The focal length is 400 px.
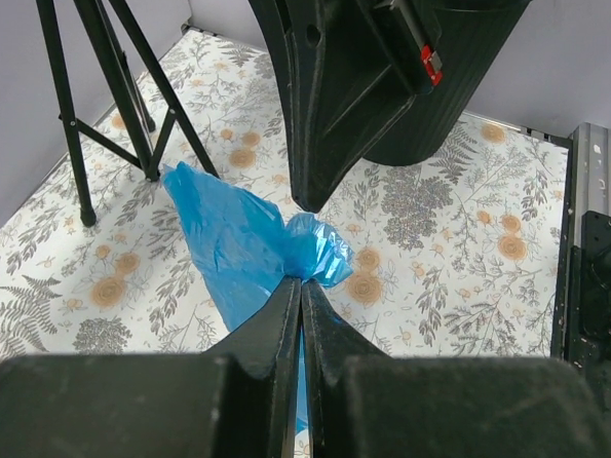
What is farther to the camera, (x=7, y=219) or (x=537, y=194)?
(x=537, y=194)

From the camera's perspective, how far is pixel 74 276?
0.492 metres

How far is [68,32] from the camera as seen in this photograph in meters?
0.549

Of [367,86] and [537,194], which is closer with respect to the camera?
[367,86]

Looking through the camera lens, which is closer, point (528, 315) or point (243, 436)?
point (243, 436)

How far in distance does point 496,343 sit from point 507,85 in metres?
0.442

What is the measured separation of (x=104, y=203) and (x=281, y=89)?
44.2 centimetres

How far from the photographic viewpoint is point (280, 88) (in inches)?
7.83

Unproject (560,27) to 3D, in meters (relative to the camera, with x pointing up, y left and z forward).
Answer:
(0.294, -0.371, 0.586)

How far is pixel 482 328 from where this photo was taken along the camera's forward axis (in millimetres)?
489

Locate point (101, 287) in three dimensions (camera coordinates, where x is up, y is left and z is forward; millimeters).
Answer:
(-71, 250, 488)

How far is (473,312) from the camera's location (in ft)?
1.639

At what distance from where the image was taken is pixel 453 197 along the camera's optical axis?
592 mm

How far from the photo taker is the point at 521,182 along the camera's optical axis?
61.6 cm

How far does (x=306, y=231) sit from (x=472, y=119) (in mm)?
638

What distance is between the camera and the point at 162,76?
40.7 cm

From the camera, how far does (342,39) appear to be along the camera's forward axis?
18.4 cm

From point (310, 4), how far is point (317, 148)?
6.1cm

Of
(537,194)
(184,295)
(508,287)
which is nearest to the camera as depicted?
(184,295)

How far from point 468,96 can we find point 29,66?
1.858ft

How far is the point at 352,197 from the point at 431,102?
0.164 meters

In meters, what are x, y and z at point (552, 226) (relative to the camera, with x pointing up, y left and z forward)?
(0.004, -0.357, 0.576)

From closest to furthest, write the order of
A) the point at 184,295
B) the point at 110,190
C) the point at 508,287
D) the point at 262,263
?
the point at 262,263 → the point at 184,295 → the point at 508,287 → the point at 110,190
